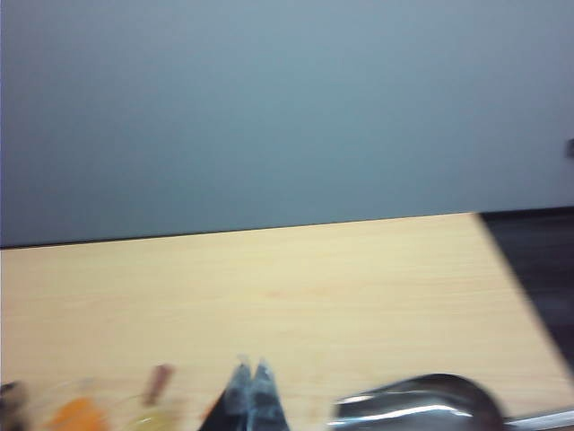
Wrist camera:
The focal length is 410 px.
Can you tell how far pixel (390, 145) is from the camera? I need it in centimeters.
75.4 cm

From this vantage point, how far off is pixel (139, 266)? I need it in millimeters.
753 mm

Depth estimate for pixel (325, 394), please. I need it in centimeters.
46.5 cm

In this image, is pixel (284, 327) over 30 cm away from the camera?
yes

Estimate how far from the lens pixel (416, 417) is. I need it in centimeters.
39.7 cm

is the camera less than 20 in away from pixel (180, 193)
no

